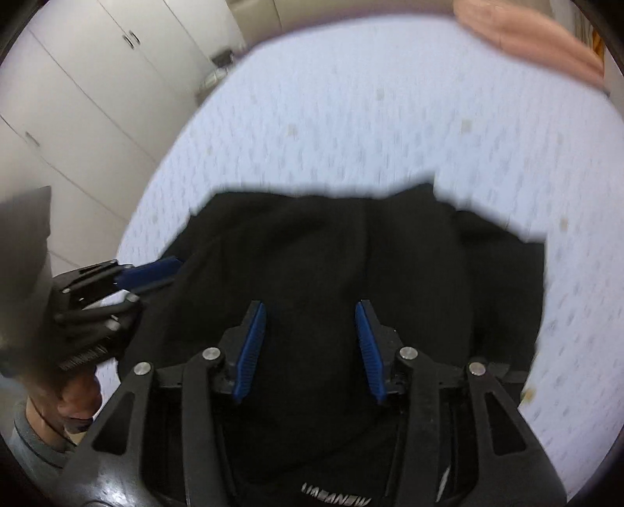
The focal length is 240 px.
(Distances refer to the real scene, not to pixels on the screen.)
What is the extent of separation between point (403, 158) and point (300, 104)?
1.065ft

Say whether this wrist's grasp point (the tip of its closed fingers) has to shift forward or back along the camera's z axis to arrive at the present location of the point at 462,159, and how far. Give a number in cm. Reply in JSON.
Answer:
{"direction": "forward", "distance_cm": 16.9}

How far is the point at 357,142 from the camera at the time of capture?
1.264 ft

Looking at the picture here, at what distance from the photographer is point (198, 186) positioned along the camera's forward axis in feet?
1.631

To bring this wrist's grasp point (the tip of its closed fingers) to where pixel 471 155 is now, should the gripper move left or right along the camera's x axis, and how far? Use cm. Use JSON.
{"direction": "right", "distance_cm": 26.3}

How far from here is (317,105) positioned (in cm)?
48.3

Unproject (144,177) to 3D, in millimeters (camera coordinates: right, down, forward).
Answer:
(-963, -441, 1125)

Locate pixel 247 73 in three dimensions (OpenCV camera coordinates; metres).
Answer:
(-0.257, -0.767, 0.798)

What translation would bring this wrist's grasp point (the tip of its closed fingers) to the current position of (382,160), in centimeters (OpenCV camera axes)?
(12.0, -18.2, 22.0)

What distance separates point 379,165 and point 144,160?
1379 mm

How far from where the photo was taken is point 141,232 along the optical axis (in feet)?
1.707

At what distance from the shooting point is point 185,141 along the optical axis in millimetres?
664

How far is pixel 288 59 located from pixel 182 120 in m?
0.947

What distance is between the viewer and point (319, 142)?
16.43 inches

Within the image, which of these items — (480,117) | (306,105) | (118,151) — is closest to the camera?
(480,117)

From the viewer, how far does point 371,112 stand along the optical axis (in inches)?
16.24

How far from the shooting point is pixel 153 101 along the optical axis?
1.029 m

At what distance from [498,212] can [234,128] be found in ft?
2.035

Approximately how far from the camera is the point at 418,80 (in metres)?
0.420

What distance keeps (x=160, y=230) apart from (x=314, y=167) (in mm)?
383

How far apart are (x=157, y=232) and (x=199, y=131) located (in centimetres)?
38.7

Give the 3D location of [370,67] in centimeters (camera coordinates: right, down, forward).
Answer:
(17.8, -52.1, 50.9)

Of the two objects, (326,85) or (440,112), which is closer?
(440,112)

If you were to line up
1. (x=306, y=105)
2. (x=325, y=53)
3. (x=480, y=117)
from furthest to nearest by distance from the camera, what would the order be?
1. (x=325, y=53)
2. (x=306, y=105)
3. (x=480, y=117)

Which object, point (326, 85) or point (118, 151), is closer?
point (326, 85)

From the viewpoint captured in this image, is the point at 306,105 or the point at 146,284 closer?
the point at 146,284

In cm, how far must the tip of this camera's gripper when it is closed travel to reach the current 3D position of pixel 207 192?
43.6
